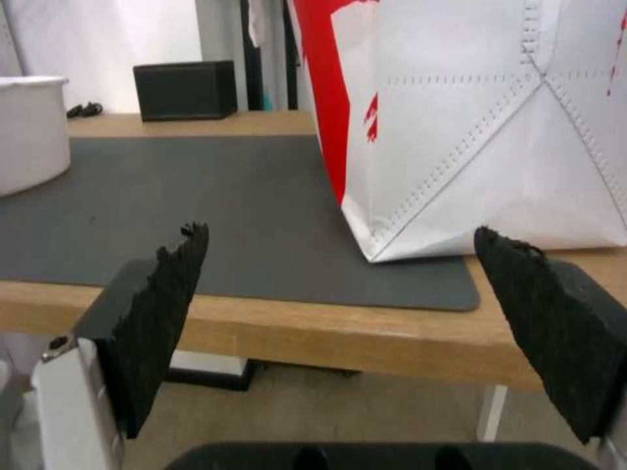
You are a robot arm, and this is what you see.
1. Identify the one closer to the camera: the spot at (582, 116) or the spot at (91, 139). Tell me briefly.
The spot at (582, 116), it seems.
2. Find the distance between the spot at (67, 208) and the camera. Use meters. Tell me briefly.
0.371 m or so.
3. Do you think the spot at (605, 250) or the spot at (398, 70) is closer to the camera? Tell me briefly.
The spot at (398, 70), I think.
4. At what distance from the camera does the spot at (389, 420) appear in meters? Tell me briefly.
Estimated at 1.041 m.
